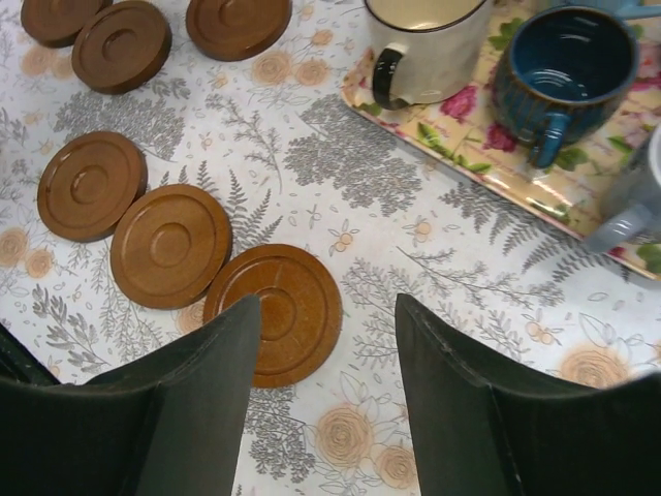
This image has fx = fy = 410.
Is the distance from the camera to the surface at (186, 150) smaller than the distance from the camera to the surface at (474, 62)?
A) No B) Yes
A) No
From the camera's viewpoint, is the surface at (325, 287) closer in than the surface at (136, 192)?
A) No B) Yes
B) Yes
Estimate depth: the surface at (261, 189).
A) 201mm B) 350mm
B) 350mm
Based on this photo, what's the distance between the surface at (325, 287) and the surface at (474, 62)?
A) 125mm B) 205mm C) 334mm
B) 205mm
Camera-to-surface at (638, 320) range?
A) 150mm B) 487mm C) 270mm
C) 270mm
